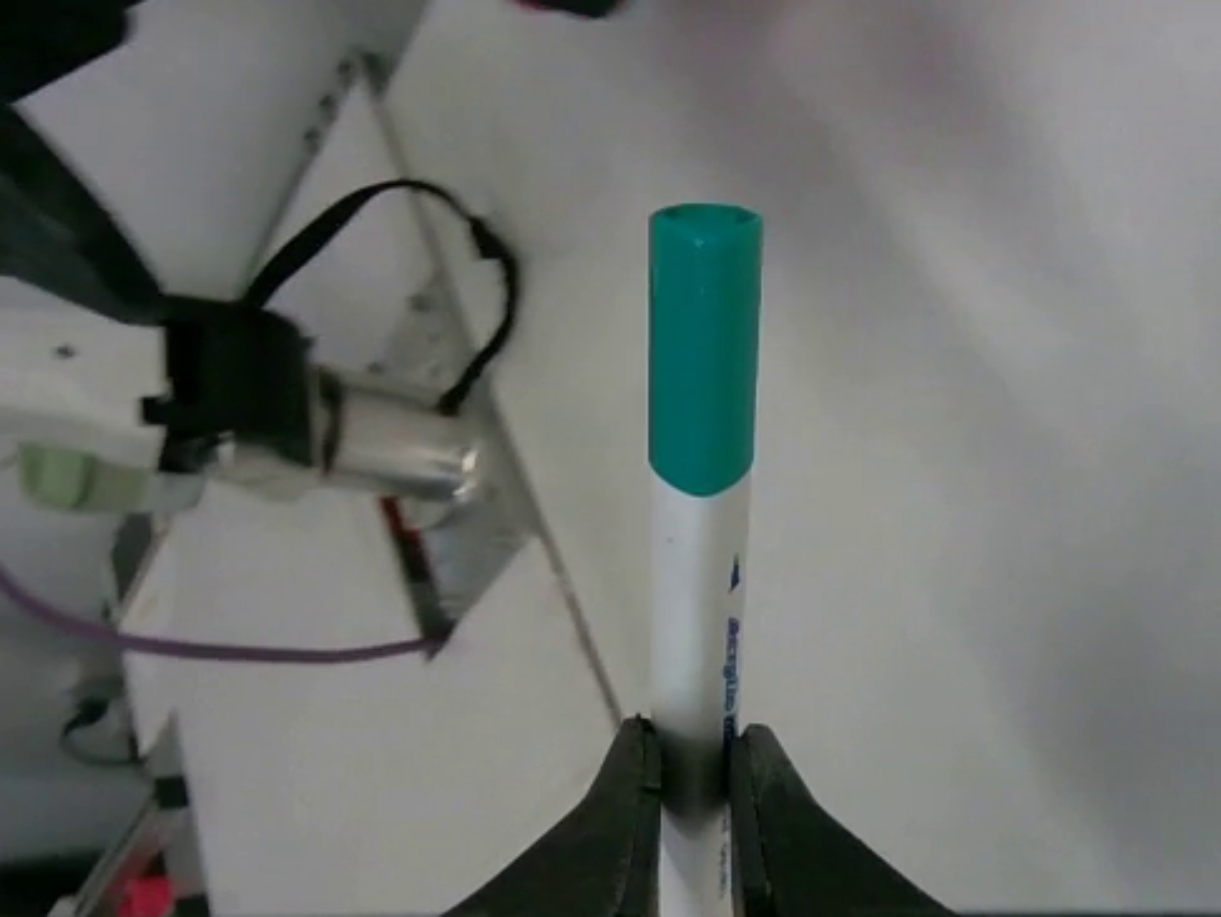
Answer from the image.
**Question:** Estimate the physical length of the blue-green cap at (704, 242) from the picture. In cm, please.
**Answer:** approx. 3.1cm

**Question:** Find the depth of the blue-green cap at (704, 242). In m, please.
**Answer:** approx. 0.099m

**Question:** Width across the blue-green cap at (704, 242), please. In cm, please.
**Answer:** approx. 1.2cm

